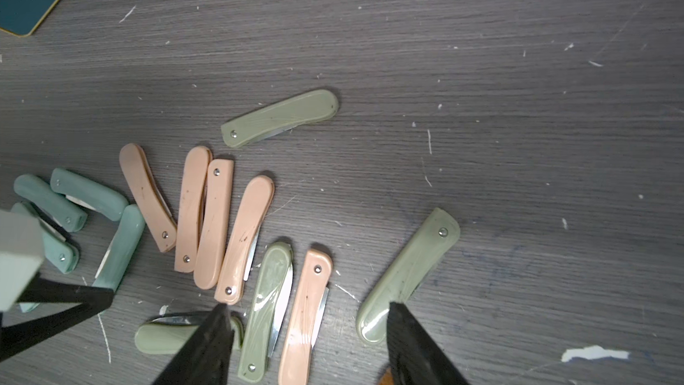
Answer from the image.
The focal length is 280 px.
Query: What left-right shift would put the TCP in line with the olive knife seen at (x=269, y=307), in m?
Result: Estimate: 0.039 metres left.
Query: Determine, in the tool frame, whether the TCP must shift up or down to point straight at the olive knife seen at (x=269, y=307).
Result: It's down.
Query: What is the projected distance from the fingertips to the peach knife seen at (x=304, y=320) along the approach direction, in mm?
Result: 69 millimetres forward.
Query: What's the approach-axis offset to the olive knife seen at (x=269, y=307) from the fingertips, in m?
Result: Something like 0.081 metres.
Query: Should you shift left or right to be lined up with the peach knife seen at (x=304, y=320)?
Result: My answer: left.
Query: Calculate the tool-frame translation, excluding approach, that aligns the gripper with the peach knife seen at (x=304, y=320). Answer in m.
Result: It's 0.010 metres left and 0.102 metres down in the gripper's frame.
